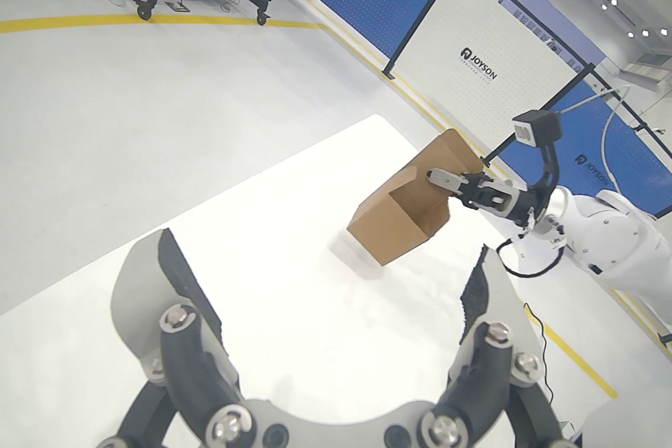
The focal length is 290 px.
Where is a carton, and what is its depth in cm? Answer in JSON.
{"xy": [392, 222], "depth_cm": 39.8}
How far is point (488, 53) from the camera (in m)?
2.51
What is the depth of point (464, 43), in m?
2.57
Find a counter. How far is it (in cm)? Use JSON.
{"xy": [261, 299], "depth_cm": 34.5}
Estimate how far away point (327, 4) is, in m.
2.99
